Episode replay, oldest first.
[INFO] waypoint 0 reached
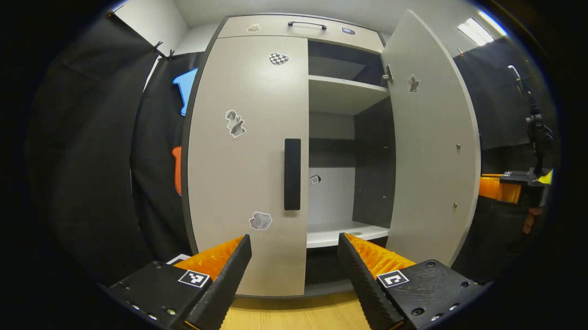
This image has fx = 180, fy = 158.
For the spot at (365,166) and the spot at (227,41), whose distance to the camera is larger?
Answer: the spot at (365,166)
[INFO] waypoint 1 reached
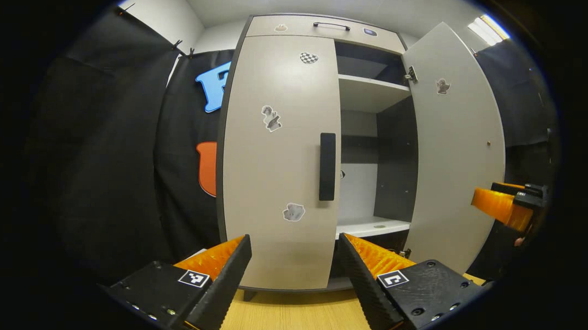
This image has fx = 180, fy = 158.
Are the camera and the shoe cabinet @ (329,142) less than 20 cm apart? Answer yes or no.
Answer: no
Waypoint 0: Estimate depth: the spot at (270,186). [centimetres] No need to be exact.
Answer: 33 cm
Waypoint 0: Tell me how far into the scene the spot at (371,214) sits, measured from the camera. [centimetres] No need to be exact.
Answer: 54 cm
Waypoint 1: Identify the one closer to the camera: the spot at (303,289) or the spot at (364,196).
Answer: the spot at (303,289)
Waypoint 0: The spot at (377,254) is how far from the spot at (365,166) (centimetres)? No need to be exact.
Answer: 53 cm
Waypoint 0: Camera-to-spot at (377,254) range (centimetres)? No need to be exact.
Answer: 10 cm
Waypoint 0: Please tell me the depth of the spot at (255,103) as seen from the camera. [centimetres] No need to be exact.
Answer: 33 cm
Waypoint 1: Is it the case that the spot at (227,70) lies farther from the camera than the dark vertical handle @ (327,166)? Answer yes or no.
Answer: yes
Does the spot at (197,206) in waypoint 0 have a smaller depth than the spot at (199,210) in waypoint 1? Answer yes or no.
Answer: yes
